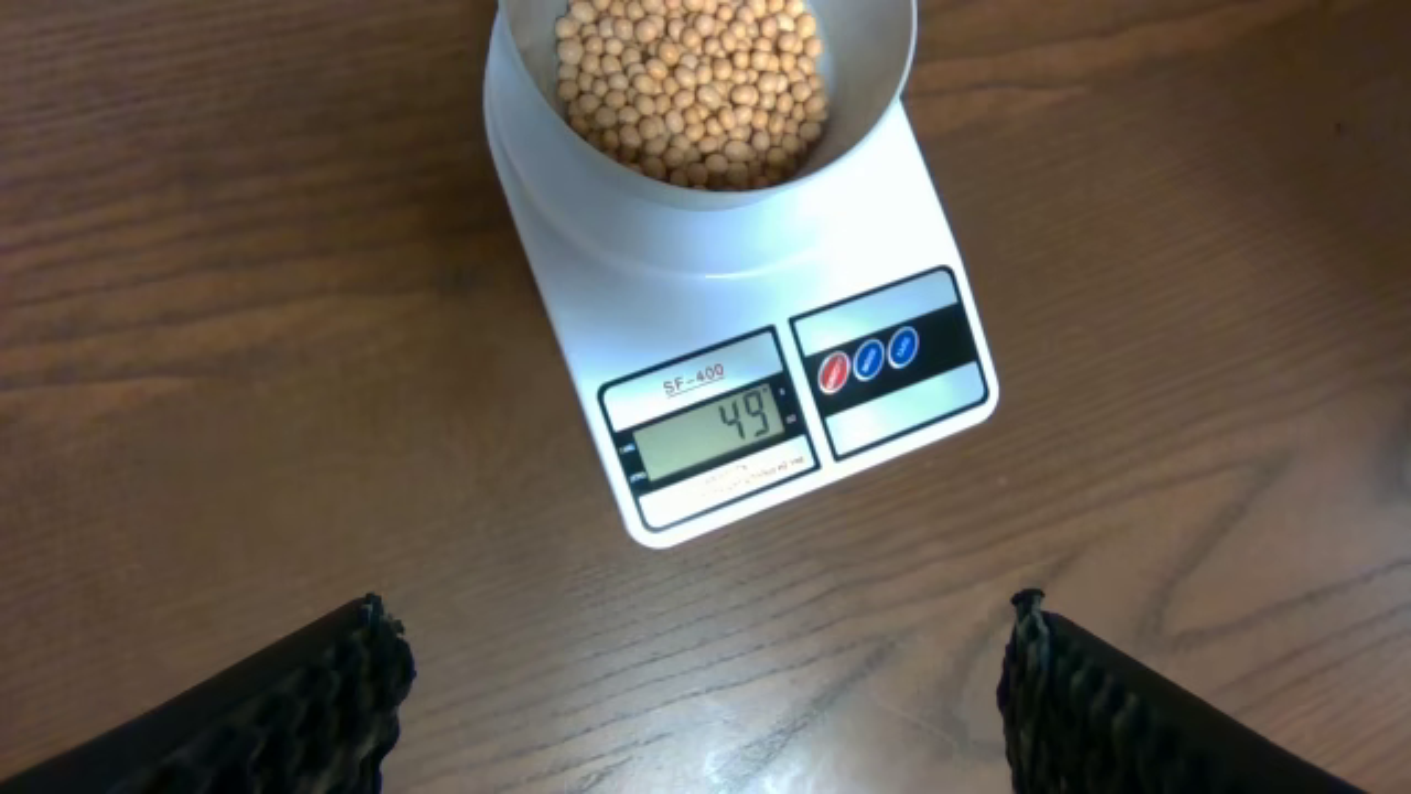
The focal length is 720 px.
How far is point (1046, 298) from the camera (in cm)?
30.1
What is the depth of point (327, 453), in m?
0.252
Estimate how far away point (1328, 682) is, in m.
0.306
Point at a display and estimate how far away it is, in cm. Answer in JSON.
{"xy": [733, 422], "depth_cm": 25.7}
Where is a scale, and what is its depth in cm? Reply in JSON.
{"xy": [766, 320], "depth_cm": 25.8}
